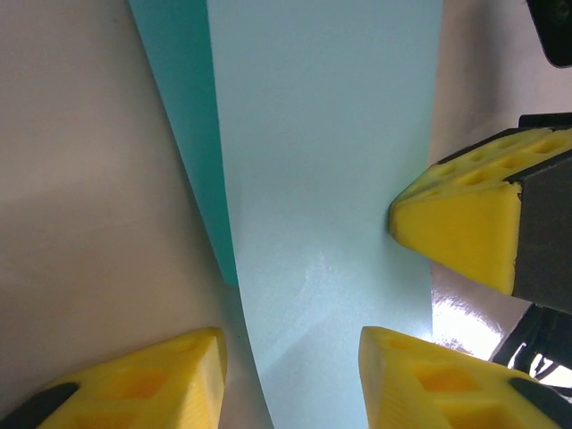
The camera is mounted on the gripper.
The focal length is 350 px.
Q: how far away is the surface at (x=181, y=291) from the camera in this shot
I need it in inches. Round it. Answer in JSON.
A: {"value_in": 3}
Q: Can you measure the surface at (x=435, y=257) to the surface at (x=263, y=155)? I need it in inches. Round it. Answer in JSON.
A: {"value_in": 3}
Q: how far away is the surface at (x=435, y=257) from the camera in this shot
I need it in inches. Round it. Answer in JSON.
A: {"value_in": 5}
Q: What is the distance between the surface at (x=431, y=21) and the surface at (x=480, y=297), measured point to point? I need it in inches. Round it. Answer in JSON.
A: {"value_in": 7}
